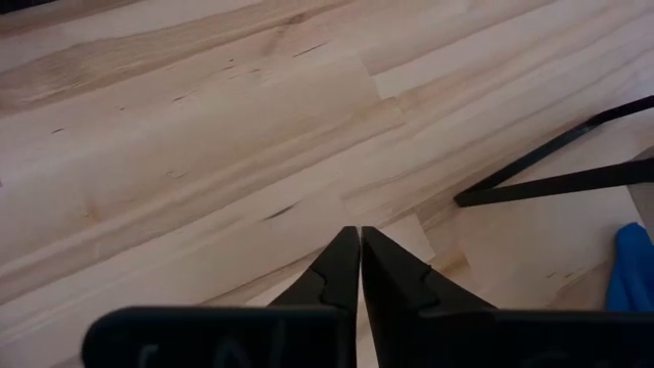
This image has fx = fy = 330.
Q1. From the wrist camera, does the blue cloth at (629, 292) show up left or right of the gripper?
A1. Right.

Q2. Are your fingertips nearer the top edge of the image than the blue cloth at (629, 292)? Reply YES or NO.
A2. YES.

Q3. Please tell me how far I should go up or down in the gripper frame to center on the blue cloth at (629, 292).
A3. Down by 0.144 m.

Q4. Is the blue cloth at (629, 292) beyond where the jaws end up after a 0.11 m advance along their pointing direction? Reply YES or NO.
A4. YES.

